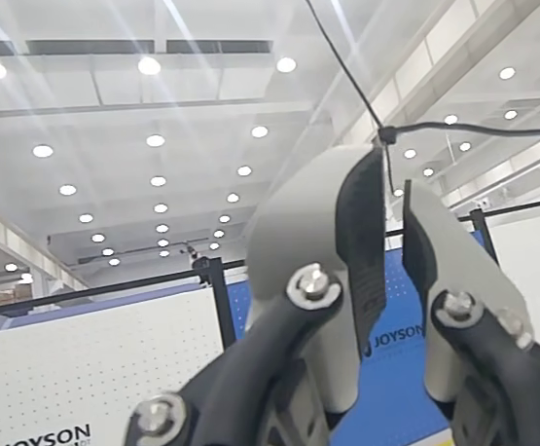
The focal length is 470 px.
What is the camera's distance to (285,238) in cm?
10.5

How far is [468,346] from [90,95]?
711.6 centimetres

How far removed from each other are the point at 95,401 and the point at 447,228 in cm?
214.1

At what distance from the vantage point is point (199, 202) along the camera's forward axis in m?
7.82

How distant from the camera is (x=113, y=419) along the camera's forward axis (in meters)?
2.00

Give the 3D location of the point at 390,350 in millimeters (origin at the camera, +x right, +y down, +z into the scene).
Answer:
(571, 611, 2209)

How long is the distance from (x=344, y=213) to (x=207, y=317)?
2059mm

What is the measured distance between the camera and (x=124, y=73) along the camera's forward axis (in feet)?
20.67

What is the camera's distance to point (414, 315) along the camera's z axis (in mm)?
2261

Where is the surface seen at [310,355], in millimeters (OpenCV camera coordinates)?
(8, 25, 88)

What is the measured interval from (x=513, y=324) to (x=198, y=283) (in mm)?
2113

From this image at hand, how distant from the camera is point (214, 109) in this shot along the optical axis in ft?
21.89

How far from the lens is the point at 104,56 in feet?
20.09

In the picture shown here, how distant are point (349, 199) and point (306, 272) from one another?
21mm

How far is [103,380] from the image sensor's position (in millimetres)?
2034

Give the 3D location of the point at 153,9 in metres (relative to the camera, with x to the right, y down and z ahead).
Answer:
(-1.390, -2.541, 5.734)

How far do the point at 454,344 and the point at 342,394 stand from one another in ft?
0.10

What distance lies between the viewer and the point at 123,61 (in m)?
6.16
